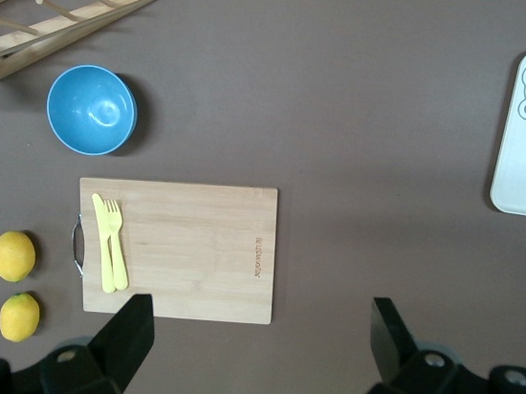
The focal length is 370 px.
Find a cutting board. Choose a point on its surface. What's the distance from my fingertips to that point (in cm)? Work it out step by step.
Where the fingertips would meet: at (262, 318), depth ≈ 16.4 cm
Cutting board: at (199, 241), depth ≈ 61.9 cm
Forward = object depth - fingertip depth = 61.9 - 16.4 = 45.5 cm
Right of the fingertips ≈ -13.4 cm
Down from the fingertips ≈ 4.4 cm
Distance = √(forward² + right² + down²) = √(45.5² + (-13.4)² + 4.4²) = 47.6 cm
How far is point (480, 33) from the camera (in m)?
0.58
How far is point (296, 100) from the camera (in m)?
0.60
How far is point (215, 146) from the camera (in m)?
0.61
